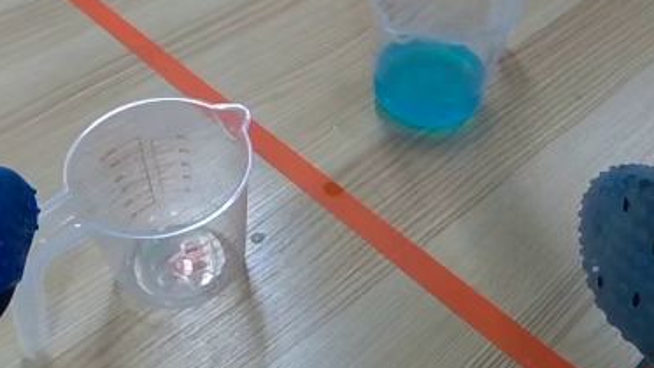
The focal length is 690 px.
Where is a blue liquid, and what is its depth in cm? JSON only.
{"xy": [430, 83], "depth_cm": 44.5}
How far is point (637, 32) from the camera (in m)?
0.542
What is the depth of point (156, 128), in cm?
37.3
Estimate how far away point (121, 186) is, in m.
0.387
